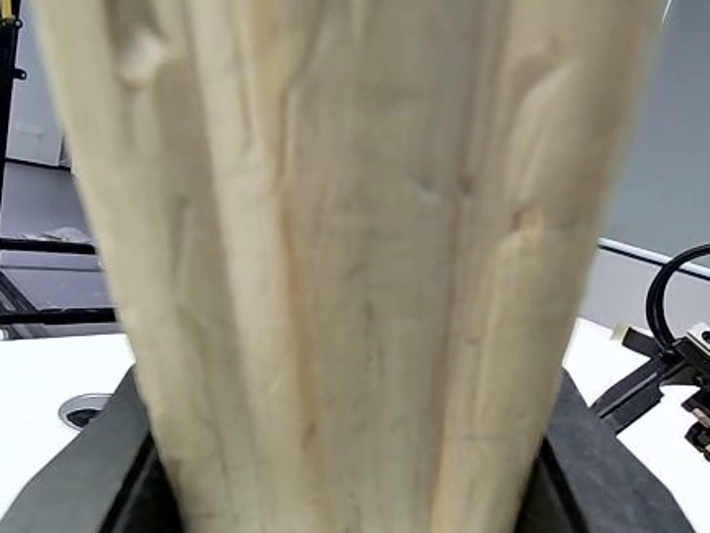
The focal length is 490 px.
Q: What's the depth of pixel (154, 95) in this frame?
Options: 82 mm | 43 mm
A: 43 mm
Q: Give the depth of pixel (394, 510) relative to the camera.
Options: 59 mm | 280 mm | 27 mm | 129 mm
A: 59 mm
Q: Find the distance between pixel (300, 279) and the camera.
Options: 96 mm | 49 mm | 25 mm | 13 mm
A: 49 mm
Q: Looking at this photo, what's the depth of pixel (432, 499)?
Options: 33 mm | 18 mm | 59 mm
A: 59 mm
Q: What is the distance between the camera and pixel (53, 359)?
Options: 877 mm | 410 mm | 600 mm | 1283 mm
A: 410 mm
Q: How far is pixel (456, 291) located from pixel (300, 279)? (in mm) No need to be exact.
A: 16 mm
Q: Check whether the distance from the camera to pixel (456, 291) is below 30 mm.
Options: Yes | No
A: No
